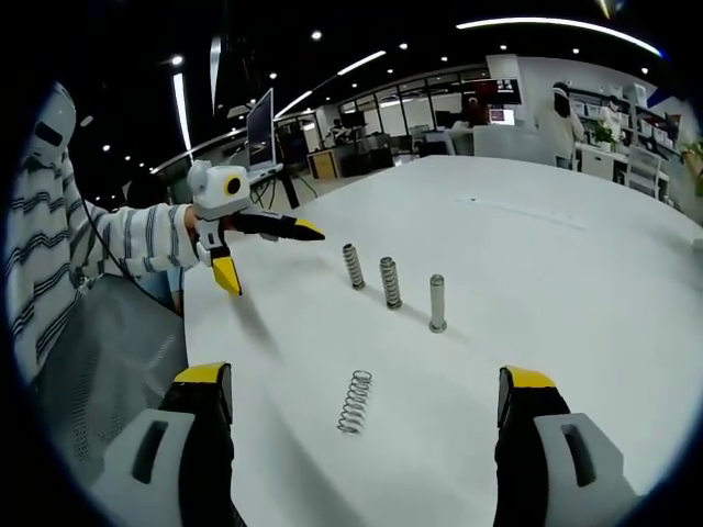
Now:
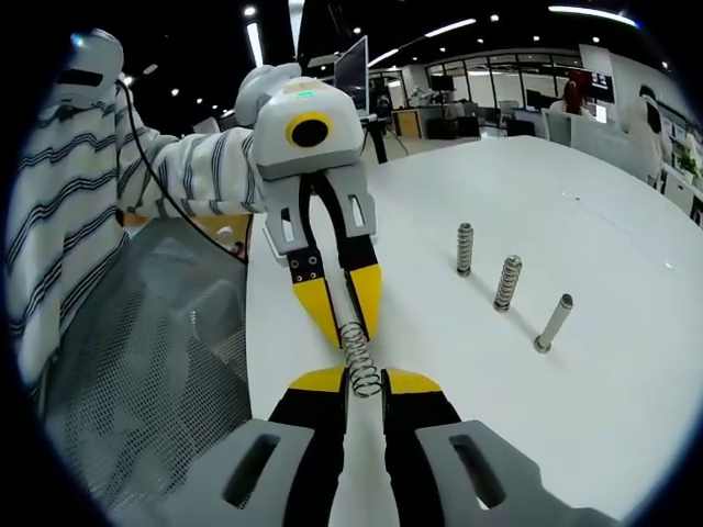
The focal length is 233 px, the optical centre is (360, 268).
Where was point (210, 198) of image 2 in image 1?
[144, 255]
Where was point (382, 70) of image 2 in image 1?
[297, 114]
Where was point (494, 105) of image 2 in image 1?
[406, 133]
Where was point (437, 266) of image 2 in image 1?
[336, 286]
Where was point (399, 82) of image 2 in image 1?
[313, 125]
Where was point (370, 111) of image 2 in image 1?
[277, 161]
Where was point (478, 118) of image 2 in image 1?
[391, 147]
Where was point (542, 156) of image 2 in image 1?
[442, 171]
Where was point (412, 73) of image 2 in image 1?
[325, 113]
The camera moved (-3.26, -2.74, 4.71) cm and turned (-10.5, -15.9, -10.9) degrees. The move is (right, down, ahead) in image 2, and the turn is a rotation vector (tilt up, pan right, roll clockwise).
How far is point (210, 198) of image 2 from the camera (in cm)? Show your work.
Same point in image 1: (144, 255)
Lens distortion: too large to triangulate
Depth ≈ 23.5 cm
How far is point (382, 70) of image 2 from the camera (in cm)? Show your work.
Same point in image 1: (297, 114)
Lens distortion: too large to triangulate
Depth ≈ 425.5 cm
